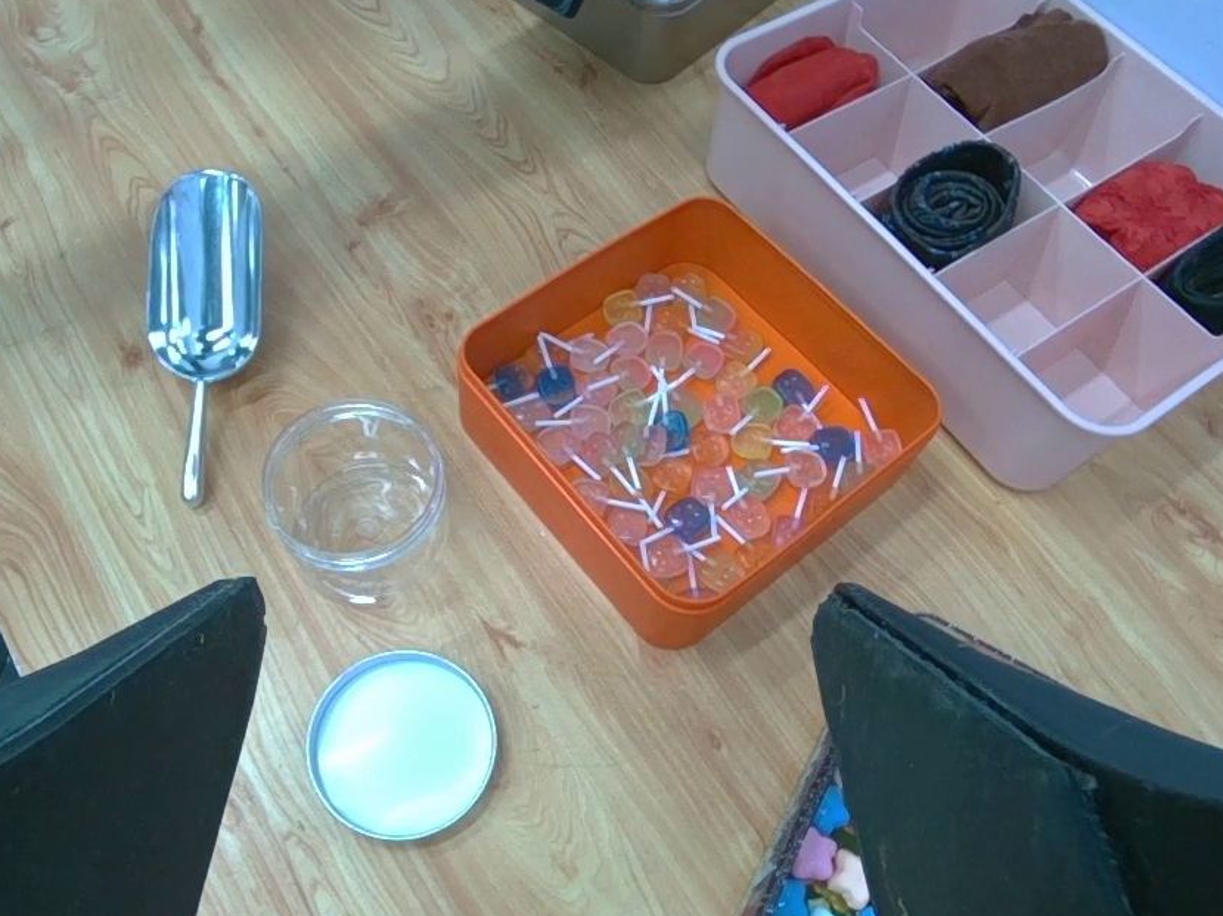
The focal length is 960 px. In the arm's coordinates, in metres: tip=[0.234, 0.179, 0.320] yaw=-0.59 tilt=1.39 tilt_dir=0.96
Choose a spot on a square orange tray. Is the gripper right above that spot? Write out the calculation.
Square orange tray: at (562, 521)
Going straight down, the gripper lands at: (484, 870)
Gap right in the image ≈ 0.035 m
Gap up in the image ≈ 0.158 m
Image right, in the arm's axes = (cos(yaw), sin(yaw)) = (cos(-0.59), sin(-0.59)) = (0.831, -0.556)
Image up, in the arm's axes = (-sin(yaw), cos(yaw)) = (0.556, 0.831)
Move = gap right × image right + gap up × image up = 0.035 × (0.831, -0.556) + 0.158 × (0.556, 0.831) = (0.117, 0.112) m
Goal = tip + move = (0.234, 0.179) + (0.117, 0.112) = (0.351, 0.291) m
Length of the move = √(0.117² + 0.112²) = 0.162 m
Lined up (within 0.02 m)? 0.162 ≥ 0.02, so no
